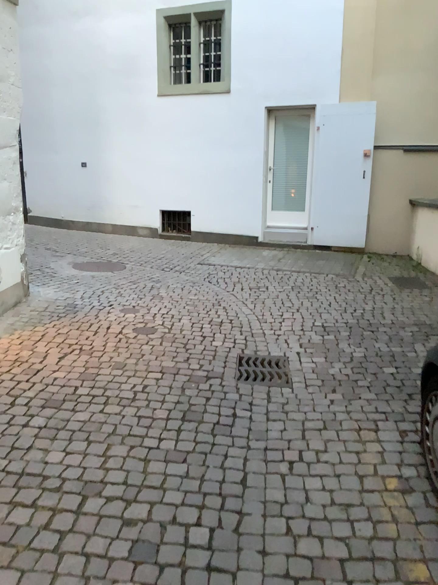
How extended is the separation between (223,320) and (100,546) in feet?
9.42

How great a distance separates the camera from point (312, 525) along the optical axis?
1.94 metres

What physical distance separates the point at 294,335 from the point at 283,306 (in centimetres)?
80

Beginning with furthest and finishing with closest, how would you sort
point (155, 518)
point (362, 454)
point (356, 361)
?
point (356, 361) > point (362, 454) > point (155, 518)

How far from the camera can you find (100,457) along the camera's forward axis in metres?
2.36

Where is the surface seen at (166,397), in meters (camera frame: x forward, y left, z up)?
(3.02, 0.32, -0.69)

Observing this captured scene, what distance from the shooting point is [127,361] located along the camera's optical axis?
11.6ft

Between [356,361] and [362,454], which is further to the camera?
[356,361]

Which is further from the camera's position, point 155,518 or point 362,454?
point 362,454

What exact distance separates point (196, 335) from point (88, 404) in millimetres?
1418

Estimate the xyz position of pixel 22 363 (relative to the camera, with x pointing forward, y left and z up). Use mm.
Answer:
(3398, 1368, -540)

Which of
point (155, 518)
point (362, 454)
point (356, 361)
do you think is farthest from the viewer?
point (356, 361)

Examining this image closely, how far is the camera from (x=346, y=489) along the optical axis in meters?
2.16

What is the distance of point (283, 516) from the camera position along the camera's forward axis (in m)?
2.00

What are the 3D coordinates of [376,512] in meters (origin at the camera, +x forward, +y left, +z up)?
(2.01, -0.65, -0.93)

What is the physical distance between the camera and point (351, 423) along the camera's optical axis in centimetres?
274

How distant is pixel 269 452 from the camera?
2.46 metres

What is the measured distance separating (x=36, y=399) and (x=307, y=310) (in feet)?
9.17

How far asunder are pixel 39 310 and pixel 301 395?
104 inches

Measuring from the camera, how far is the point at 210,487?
2180 millimetres

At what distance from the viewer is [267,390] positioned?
10.5 feet

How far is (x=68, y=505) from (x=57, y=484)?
0.16 metres
